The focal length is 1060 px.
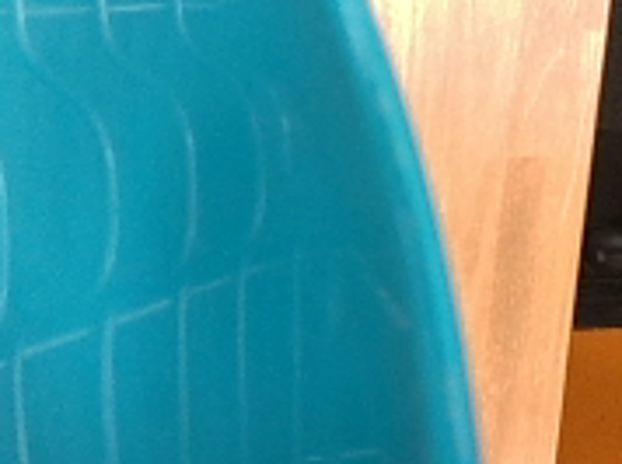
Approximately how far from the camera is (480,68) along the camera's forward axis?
34.3cm

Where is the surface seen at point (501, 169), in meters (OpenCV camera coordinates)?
(0.064, -0.021, 0.355)

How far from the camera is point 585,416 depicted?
4.541 ft

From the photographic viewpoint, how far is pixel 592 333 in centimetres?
136.3

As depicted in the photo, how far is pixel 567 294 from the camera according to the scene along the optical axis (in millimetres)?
380

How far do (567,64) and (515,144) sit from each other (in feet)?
0.112

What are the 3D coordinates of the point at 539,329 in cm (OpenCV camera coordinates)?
(8.1, 3.5, 37.7)

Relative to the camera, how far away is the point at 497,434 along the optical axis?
0.377 m

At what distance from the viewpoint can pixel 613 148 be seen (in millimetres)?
1318

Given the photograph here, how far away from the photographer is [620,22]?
1.284 metres

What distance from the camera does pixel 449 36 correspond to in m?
0.336

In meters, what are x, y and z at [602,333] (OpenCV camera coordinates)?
(0.377, 0.131, 1.371)

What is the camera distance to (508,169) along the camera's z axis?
1.170 ft
